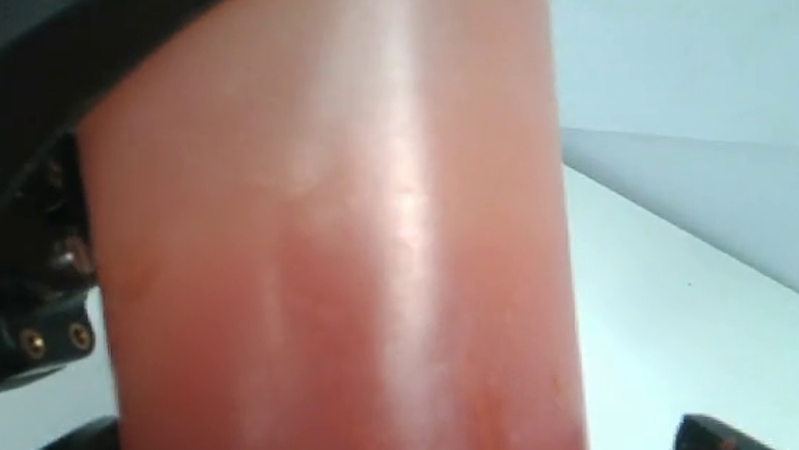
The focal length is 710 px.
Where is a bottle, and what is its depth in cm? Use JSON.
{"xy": [324, 178], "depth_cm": 7.6}
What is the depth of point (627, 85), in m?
0.386
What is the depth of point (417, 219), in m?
0.077
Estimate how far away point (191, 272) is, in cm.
7.8
